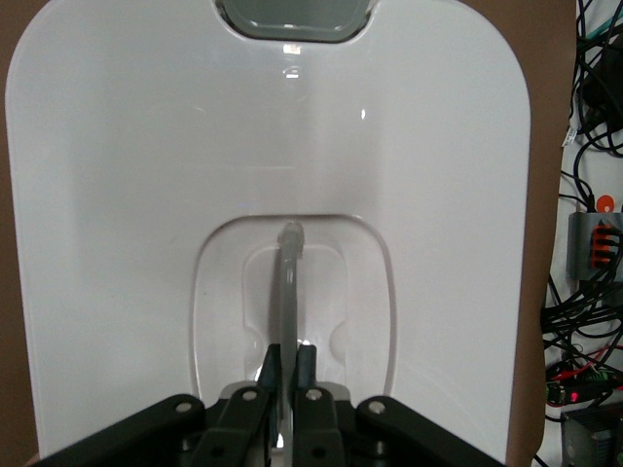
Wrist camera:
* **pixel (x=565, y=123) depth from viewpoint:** 50cm
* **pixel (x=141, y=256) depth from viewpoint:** 16cm
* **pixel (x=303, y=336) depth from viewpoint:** 18cm
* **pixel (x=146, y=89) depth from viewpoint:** 15cm
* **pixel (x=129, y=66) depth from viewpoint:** 15cm
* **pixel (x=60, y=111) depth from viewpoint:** 15cm
